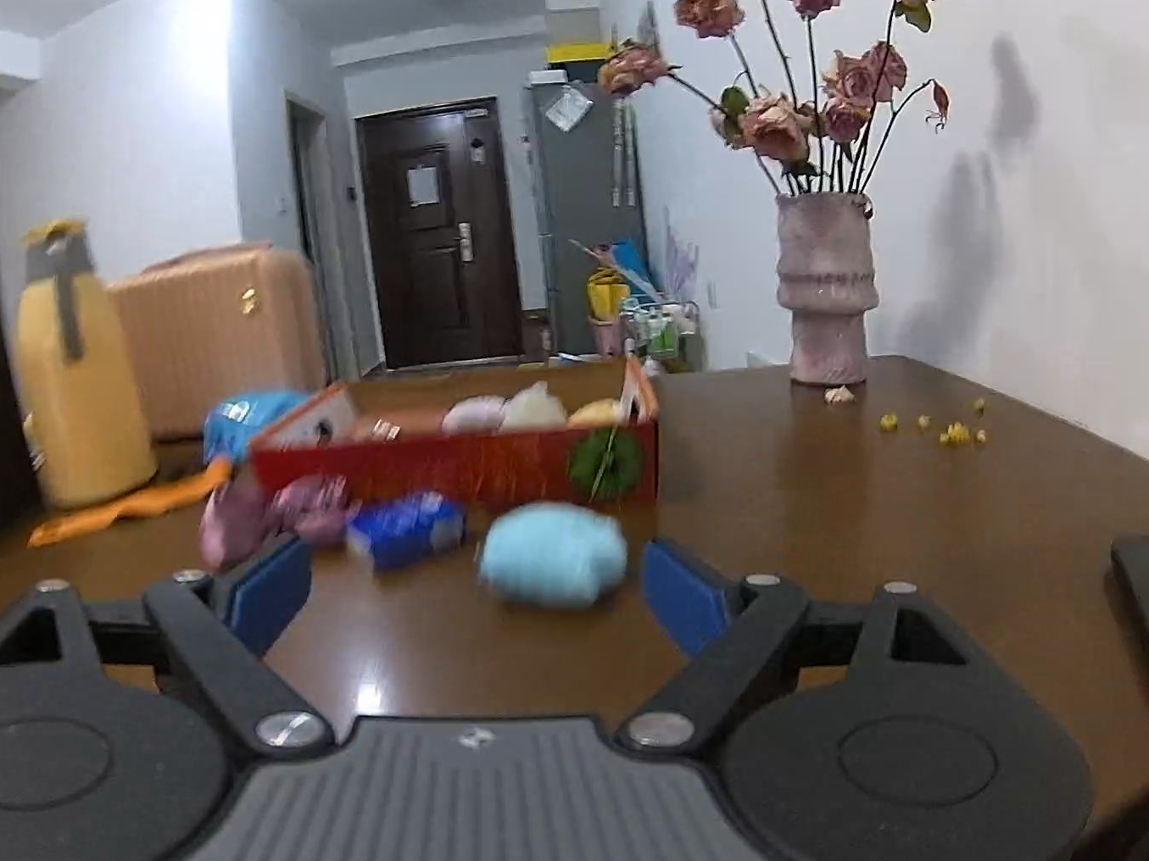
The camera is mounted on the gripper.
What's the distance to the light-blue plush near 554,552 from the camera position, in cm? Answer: 33.7
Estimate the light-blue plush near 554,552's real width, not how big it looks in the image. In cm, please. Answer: 8.5
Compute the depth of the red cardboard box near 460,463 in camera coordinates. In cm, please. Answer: 46.7
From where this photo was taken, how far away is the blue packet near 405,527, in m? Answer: 0.413
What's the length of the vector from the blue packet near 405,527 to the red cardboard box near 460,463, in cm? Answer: 7.5
